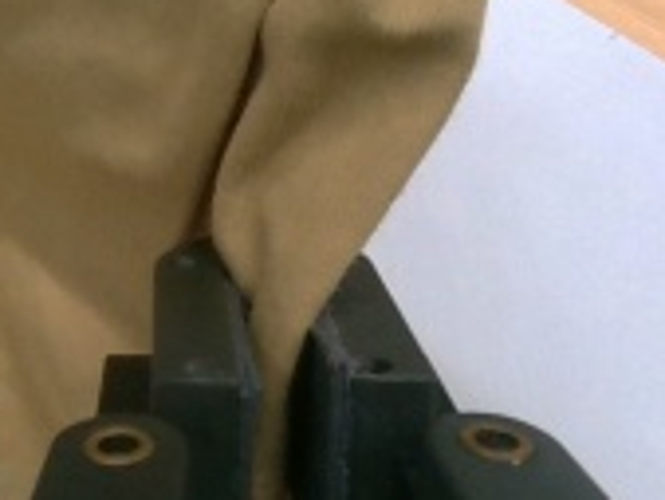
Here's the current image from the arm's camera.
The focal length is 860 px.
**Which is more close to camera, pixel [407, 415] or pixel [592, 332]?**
pixel [407, 415]

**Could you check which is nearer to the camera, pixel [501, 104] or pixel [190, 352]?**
pixel [190, 352]

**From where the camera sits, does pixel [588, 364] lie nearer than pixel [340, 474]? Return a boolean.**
false

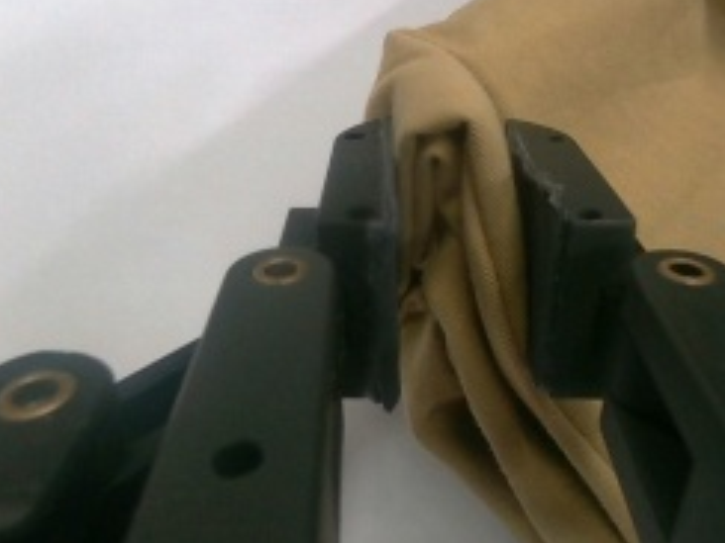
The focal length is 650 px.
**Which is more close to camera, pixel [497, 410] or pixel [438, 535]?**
pixel [497, 410]

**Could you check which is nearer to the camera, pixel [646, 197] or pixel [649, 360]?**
pixel [649, 360]

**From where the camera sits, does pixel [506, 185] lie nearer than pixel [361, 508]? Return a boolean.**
true

